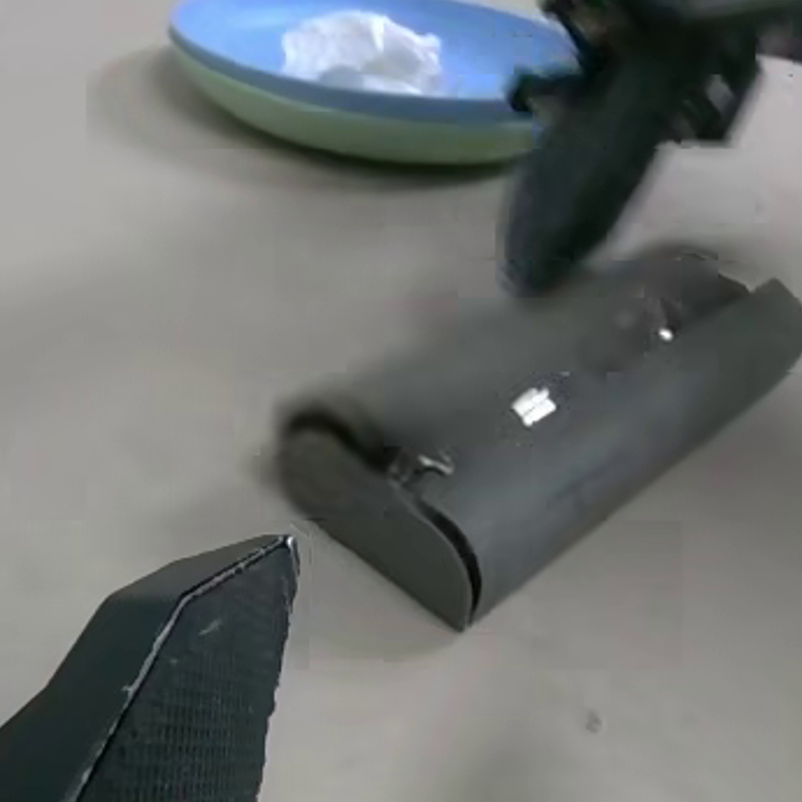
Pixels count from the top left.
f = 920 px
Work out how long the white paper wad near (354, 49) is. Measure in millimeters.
Roughly 62 millimeters at its longest.
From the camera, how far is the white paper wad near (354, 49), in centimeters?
I'd estimate 34.7 centimeters.
